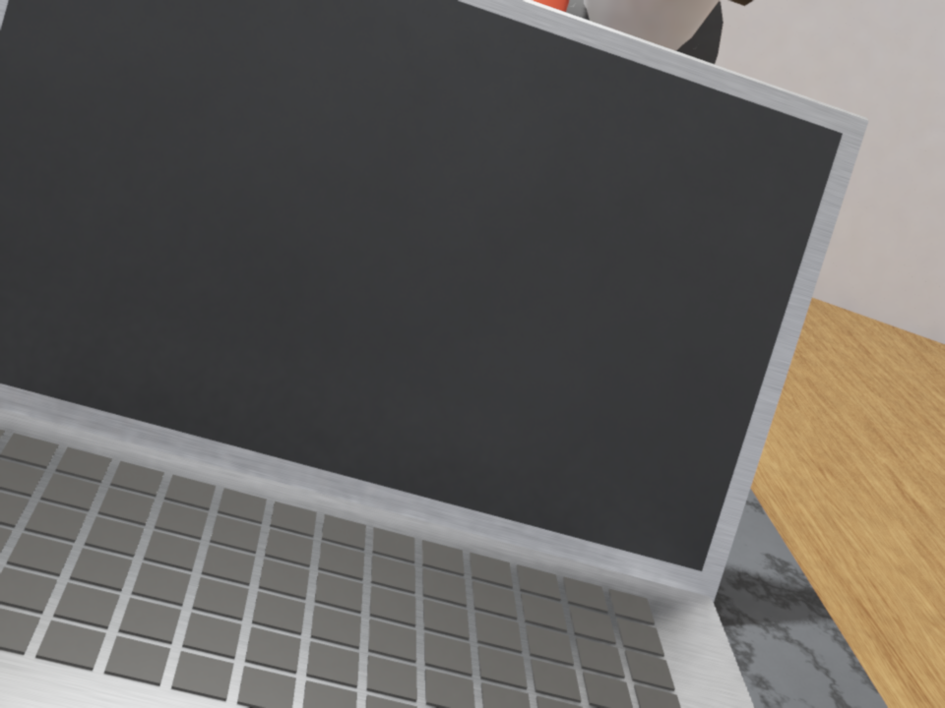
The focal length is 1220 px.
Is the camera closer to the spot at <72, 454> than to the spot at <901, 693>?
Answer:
Yep.
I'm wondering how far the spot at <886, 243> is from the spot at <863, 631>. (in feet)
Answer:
~7.4 ft.
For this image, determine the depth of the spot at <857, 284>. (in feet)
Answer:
~13.6 ft.
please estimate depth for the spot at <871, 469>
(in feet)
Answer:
~9.4 ft.
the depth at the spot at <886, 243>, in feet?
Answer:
~13.4 ft.
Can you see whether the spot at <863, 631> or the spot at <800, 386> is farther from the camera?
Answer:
The spot at <800, 386>.
